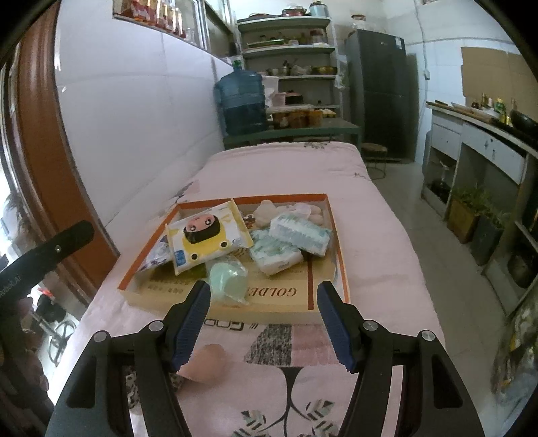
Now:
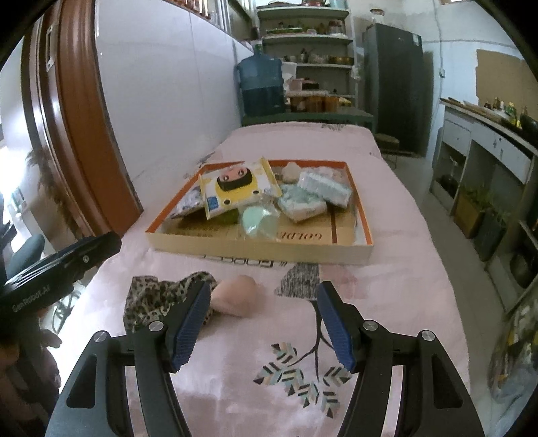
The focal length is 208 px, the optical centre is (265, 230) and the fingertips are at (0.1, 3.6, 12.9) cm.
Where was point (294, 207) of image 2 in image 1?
[264, 262]
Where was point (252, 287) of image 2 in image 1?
[220, 354]
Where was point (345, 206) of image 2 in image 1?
[323, 254]
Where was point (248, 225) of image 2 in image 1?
[214, 286]
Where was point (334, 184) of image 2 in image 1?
[309, 230]
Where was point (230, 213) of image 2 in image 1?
[199, 267]
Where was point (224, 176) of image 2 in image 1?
[191, 226]
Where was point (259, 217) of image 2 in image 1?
[225, 279]
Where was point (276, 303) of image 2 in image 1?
[245, 370]
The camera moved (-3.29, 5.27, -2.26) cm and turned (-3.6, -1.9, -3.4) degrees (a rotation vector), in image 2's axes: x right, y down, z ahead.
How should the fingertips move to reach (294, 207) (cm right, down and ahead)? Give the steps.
Same point in image 1: (264, 262)
Lens distortion: small
Corrected for the turn = (264, 262) rotated by (3.6, 1.9, 3.4) degrees = (269, 249)
Disparity in y = 249 - 207 = 42 px
Pixels from centre = 249 - 230 = 19 px
Depth = (focal length · move down - pixels from centre · move ahead) / disparity = (208 · 5.27 - 19 · (-2.26)) / 42 = (1096.16 - (-42.94)) / 42 = 1139.1 / 42 = 27.1 cm
Right of the camera = (x - centre x) · depth / focal length = (294 - 265) · 27.1 / 208 = 3.8 cm
Down from the camera = (y - centre y) · depth / focal length = (207 - 230) · 27.1 / 208 = -3.0 cm
From the fingertips = (right, down, depth) - fingertips = (3.8, -3.0, 27.1) - (0.1, 3.6, 12.9) = (3.7, -6.6, 14.2) cm
Between the fingers? no
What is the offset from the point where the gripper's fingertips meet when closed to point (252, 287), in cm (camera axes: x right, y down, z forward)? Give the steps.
Same point in image 1: (220, 354)
Lens distortion: too large to triangulate
Depth ≈ 19.9 cm
Right of the camera ≈ -1.3 cm
Down from the camera ≈ 5.6 cm
From the fingertips = (right, down, depth) - fingertips = (-1.3, 5.6, 19.9) - (0.1, 3.6, 12.9) = (-1.4, 2.0, 7.0) cm
Between the fingers? no
